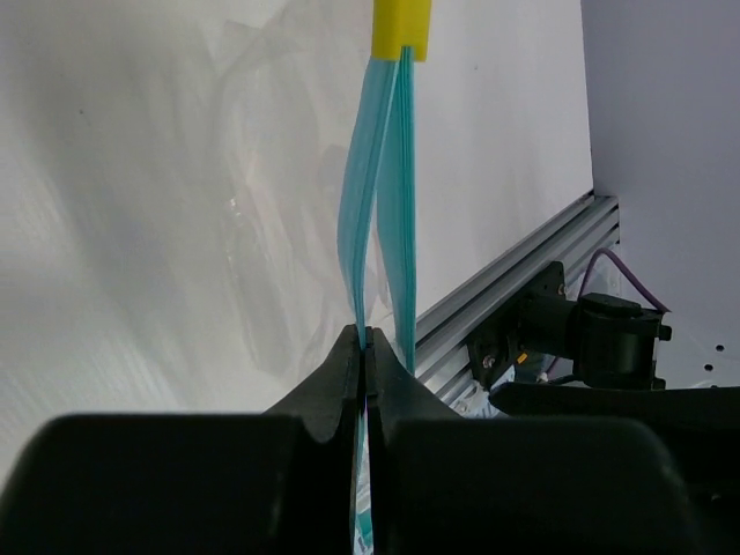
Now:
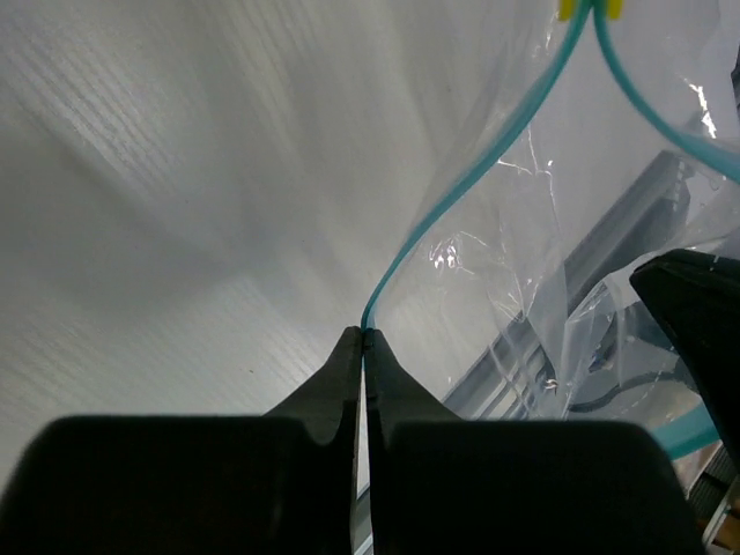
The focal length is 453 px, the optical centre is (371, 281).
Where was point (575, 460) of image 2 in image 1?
on the gripper
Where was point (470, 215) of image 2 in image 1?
hidden
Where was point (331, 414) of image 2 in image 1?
on the gripper
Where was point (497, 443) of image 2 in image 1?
on the gripper
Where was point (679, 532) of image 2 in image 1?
on the gripper
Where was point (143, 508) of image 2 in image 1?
on the gripper
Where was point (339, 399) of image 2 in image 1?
on the gripper
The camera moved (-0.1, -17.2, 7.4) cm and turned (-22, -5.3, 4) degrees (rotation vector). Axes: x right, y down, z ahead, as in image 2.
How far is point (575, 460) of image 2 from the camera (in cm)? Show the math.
In image 1: it moves with the camera, so can't triangulate
Depth by eye ≈ 3.2 cm
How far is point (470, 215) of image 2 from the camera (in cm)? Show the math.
In image 1: hidden, so can't triangulate
Depth by eye ≈ 24.4 cm
